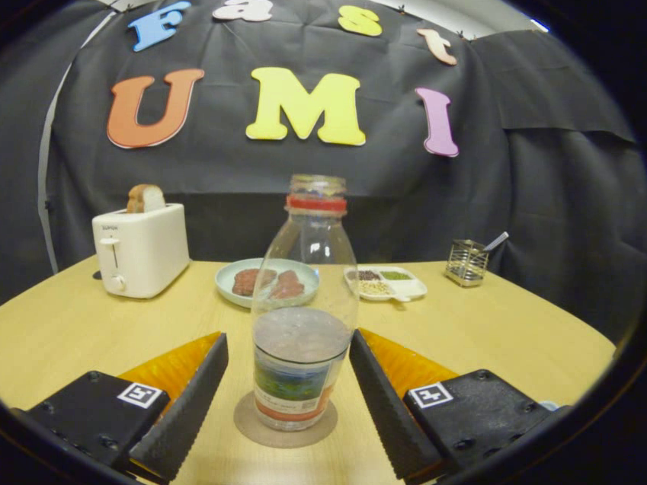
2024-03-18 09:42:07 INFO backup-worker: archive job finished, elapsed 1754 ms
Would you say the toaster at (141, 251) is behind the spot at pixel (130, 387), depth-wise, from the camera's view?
Yes.
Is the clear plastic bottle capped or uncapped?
The bottle is uncapped.
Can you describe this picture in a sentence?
A robot gripper's two jaws are on either side of a clear plastic bottle on a light wooden table, with a white toaster, dishes of food and a small wire basket behind it and colourful letters on a dark curtain.
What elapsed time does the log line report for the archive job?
The log line reports an elapsed time of 1754 ms.
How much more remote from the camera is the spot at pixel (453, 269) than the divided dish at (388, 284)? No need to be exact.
8 cm.
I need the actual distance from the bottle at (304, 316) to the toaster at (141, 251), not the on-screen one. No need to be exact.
34 cm.
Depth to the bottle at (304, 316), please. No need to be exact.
11 cm.
